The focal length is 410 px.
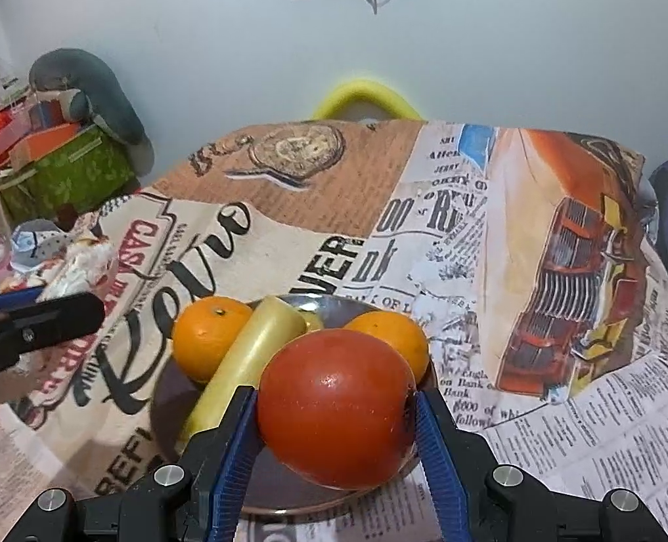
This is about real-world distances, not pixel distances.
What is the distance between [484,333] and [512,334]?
0.071 feet

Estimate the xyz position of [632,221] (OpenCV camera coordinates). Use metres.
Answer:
(0.339, -0.063, 0.369)

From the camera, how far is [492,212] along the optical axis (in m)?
0.391

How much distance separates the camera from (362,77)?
1184 millimetres

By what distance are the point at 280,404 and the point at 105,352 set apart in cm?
28.6

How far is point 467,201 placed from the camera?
413mm

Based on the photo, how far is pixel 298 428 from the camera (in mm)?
103

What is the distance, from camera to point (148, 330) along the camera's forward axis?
1.125 ft

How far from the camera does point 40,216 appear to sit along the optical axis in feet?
4.080

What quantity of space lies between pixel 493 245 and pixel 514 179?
4.27 inches

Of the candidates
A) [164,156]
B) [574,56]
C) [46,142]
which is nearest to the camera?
[574,56]

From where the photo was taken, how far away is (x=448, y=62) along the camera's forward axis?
1086 millimetres

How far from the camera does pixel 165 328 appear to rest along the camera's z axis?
0.347 metres

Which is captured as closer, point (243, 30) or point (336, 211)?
point (336, 211)

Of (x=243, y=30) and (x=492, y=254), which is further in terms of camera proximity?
(x=243, y=30)

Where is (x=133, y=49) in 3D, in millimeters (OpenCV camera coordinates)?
(-761, -865, 1253)

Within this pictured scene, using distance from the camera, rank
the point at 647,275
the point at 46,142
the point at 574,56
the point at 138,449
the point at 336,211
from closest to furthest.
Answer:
the point at 138,449 < the point at 647,275 < the point at 336,211 < the point at 574,56 < the point at 46,142

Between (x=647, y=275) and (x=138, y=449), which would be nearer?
(x=138, y=449)

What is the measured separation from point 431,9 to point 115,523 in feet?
4.228

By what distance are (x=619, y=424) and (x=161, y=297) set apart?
393 millimetres

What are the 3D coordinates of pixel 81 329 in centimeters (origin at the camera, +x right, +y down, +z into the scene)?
(-10.3, 2.2, 14.1)

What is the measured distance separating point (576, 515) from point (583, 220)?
1.217ft

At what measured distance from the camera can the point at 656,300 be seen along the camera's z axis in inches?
10.92
